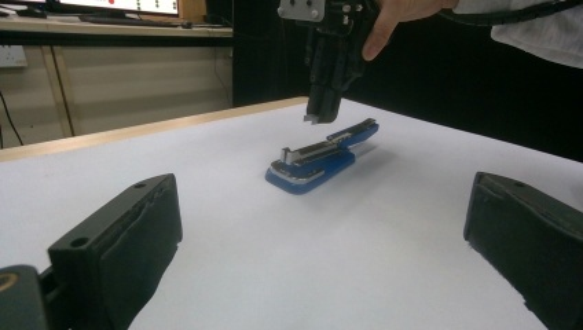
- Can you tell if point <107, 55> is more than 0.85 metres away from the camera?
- Yes
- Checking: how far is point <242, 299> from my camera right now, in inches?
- 7.9 inches
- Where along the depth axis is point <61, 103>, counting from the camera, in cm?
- 130.3 centimetres
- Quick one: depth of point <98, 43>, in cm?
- 124.1 centimetres
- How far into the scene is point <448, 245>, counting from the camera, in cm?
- 27.1 centimetres
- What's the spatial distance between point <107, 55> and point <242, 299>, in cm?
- 152.4 centimetres
